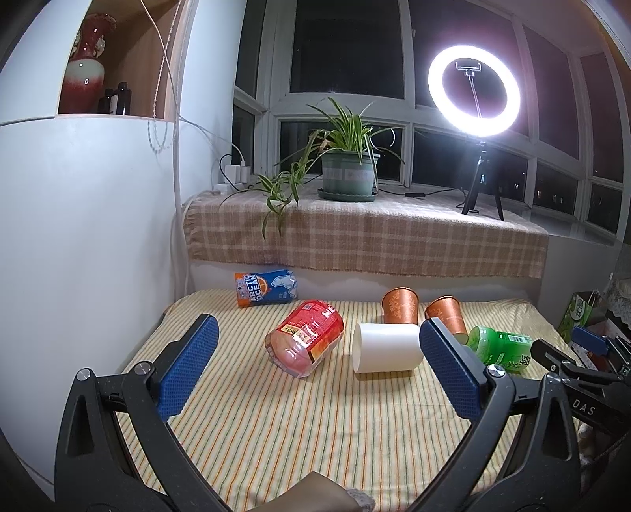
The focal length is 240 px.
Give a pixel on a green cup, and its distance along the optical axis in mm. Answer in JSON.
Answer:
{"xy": [503, 348], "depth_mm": 267}

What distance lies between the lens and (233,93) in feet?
2.151

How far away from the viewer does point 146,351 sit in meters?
0.308

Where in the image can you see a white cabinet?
(79,236)

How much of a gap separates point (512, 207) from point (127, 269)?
1744 millimetres

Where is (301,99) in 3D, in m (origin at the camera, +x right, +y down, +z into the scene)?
(-0.077, -0.742, 1.033)

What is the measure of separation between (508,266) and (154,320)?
0.828 meters

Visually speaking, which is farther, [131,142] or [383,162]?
[383,162]

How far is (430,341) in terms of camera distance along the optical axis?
0.092 metres

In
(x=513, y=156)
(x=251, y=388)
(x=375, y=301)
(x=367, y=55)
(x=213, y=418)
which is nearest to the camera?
(x=213, y=418)

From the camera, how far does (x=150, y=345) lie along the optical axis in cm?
32.4

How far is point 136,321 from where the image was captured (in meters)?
0.357

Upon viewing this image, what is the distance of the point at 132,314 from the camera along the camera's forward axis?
34.9cm

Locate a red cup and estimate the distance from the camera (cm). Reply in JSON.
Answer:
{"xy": [305, 338], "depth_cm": 28.9}

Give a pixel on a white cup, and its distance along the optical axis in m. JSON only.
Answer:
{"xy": [386, 347], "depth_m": 0.289}

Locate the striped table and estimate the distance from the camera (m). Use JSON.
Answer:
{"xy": [315, 425], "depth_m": 0.232}

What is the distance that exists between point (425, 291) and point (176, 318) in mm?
533

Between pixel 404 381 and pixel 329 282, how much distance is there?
0.270 meters

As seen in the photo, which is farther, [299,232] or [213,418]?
[299,232]

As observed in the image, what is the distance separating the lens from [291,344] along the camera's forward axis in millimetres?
286

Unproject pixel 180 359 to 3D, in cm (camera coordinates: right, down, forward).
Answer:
(-4.9, 4.0, 7.2)

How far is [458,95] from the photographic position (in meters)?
0.445
